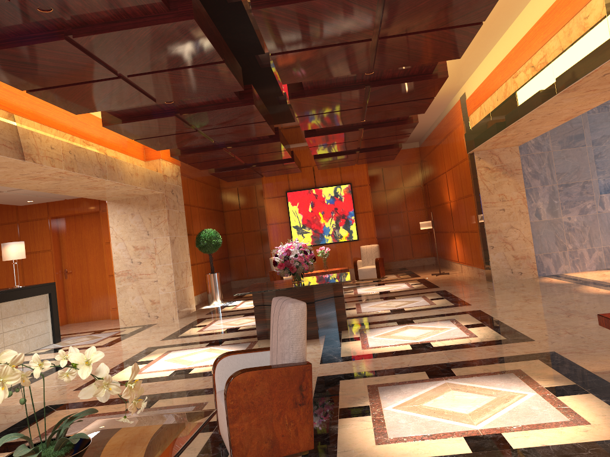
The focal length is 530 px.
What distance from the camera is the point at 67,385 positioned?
20.4 feet

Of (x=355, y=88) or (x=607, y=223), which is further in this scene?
(x=607, y=223)

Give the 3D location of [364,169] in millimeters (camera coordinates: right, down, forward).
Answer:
(1780, -1128, 15853)

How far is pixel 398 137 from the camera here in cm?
1128

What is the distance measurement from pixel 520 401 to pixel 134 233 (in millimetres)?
9290

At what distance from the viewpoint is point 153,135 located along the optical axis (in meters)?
8.34

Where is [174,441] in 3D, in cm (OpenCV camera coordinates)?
(-62, 111, 249)

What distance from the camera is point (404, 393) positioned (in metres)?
4.37

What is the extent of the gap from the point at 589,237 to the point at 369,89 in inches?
256

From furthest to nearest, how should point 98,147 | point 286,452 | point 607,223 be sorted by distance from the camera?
point 607,223 > point 98,147 > point 286,452

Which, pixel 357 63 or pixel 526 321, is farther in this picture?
pixel 526 321

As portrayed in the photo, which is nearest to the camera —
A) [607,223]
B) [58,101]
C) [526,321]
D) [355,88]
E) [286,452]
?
[286,452]

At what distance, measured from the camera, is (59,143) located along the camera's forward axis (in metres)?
7.32

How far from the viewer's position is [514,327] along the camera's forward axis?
6.34 m

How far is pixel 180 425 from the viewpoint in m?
2.72

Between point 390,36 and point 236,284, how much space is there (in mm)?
13970

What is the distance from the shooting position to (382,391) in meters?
4.49

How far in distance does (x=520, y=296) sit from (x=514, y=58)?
3.80m

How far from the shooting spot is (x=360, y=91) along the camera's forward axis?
7265 millimetres

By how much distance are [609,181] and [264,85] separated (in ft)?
24.7

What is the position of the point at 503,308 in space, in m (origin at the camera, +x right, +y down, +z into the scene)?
(2.90, 1.48, 7.71)

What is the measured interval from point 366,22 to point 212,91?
229 centimetres

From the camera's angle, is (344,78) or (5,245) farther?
(5,245)
